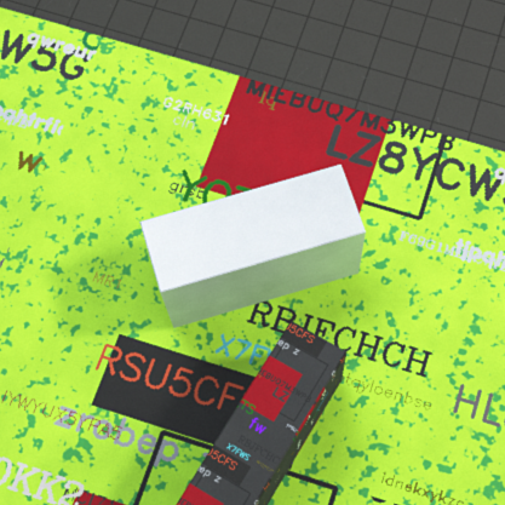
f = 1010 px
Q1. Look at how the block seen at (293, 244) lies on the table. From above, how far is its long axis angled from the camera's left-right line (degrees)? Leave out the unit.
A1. 17

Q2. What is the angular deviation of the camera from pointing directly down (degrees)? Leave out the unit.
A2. 22

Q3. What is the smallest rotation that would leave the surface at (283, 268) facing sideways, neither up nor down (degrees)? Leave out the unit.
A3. 0

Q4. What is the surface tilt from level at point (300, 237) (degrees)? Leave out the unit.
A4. 0

